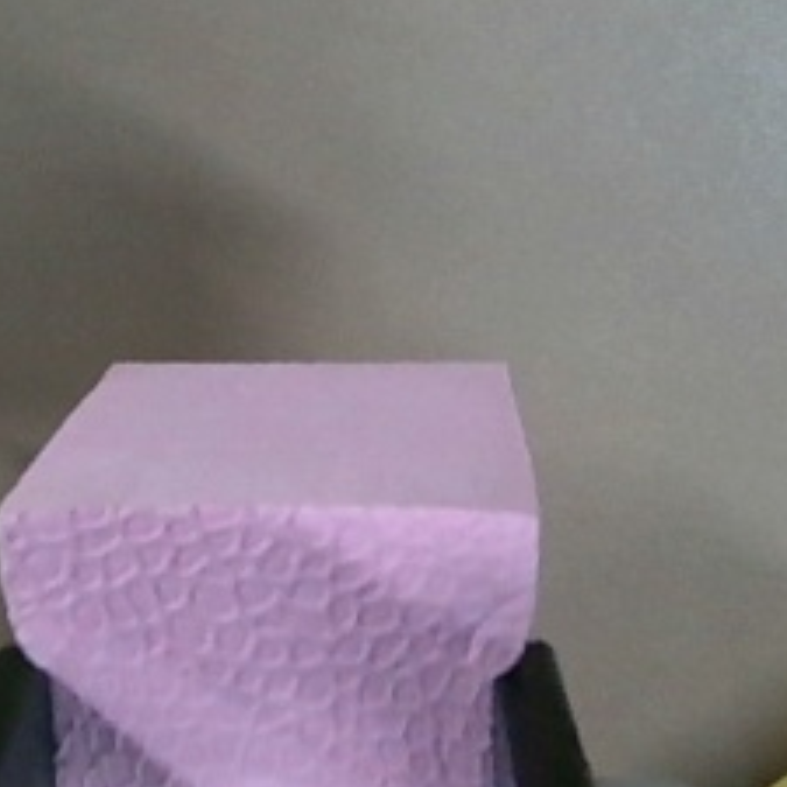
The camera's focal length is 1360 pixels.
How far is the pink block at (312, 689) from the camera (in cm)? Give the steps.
True size ≈ 4.6 cm
Opposite edges: (57, 689), (487, 689)
Apparent size = 487 - 57 = 430 px
Depth = focal length · true size / apparent size = 1360 · 4.6 / 430 = 14.5 cm
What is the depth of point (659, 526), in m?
0.312
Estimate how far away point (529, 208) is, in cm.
29.9
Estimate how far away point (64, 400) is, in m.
0.314
